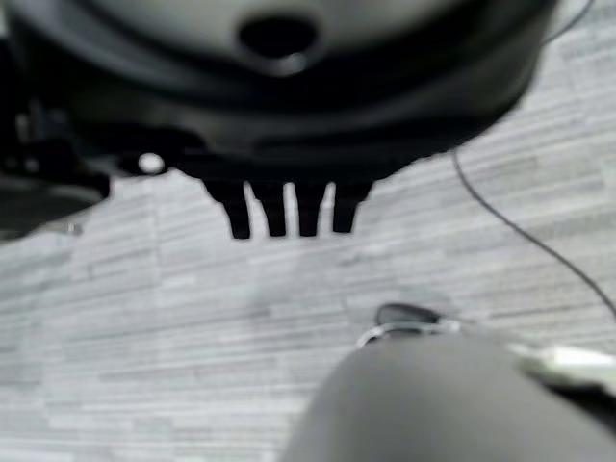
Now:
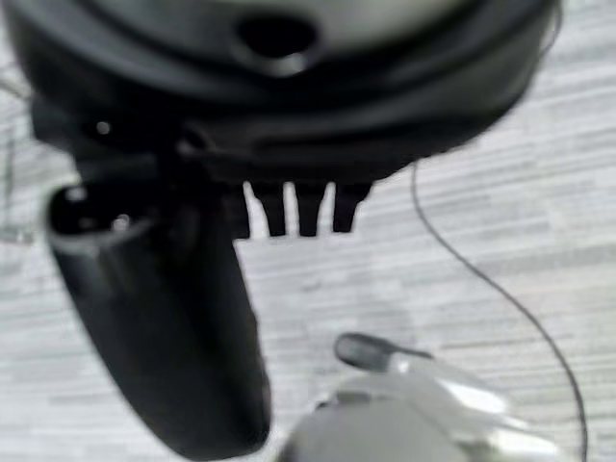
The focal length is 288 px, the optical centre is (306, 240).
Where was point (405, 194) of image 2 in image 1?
[447, 162]
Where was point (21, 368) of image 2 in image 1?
[74, 349]
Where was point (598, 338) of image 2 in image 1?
out of view
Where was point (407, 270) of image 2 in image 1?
[450, 238]
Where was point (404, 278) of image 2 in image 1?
[448, 246]
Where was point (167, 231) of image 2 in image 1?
moved
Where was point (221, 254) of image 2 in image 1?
on the gripper
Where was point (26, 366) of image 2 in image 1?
[78, 347]
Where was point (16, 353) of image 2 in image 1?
[69, 336]
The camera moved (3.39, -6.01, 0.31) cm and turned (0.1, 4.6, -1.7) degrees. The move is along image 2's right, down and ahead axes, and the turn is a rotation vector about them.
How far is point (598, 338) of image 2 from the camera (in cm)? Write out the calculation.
Match in image 1: out of view, so can't triangulate
Estimated depth ≈ 54.4 cm
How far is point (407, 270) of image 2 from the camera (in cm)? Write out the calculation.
Match in image 1: (450, 238)
Lens distortion: small
Without the rotation = (450, 238) rotated by (-0.1, -4.6, 1.7) degrees = (422, 242)
Disparity in y = 242 - 270 = -28 px
Pixels from centre = 242 - 240 = 2 px
Depth = (focal length · move down - pixels from centre · move ahead) / disparity = (288 · (-6.01) - 2 · 0.31) / (-28) = (-1730.88 - 0.62) / (-28) = -1731.5 / (-28) = 61.8 cm
